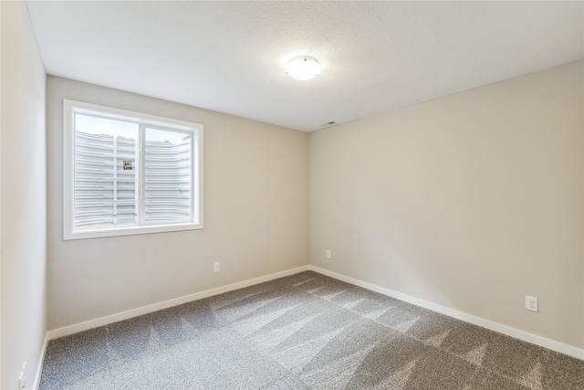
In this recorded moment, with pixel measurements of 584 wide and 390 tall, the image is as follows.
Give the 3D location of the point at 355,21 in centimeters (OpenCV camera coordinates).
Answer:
(41, -111, 167)

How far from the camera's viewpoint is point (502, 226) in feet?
8.21

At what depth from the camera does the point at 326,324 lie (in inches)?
106

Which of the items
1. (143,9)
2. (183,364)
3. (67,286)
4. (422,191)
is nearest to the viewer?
(143,9)

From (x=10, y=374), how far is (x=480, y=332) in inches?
135

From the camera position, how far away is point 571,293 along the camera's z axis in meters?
2.14

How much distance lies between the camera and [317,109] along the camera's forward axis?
333 cm

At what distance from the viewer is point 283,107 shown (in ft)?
10.7

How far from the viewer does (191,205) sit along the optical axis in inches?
132

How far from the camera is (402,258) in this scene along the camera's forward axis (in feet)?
10.7

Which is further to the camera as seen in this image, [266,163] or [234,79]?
[266,163]

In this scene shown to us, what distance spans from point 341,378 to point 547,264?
6.65 ft

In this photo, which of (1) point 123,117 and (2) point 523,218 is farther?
(1) point 123,117

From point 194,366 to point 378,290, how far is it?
8.01 ft

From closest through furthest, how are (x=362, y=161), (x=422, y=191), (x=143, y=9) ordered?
(x=143, y=9) < (x=422, y=191) < (x=362, y=161)

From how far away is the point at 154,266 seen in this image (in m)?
2.96

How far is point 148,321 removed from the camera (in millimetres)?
2699

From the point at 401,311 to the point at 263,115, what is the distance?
300cm

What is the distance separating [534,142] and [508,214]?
68cm

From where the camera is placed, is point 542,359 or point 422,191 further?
point 422,191

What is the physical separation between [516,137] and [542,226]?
0.82 m

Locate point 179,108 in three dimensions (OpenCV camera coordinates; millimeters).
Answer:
(-1366, -1051, 3154)

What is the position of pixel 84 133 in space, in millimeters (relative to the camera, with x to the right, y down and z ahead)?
(-2119, -624, 2656)
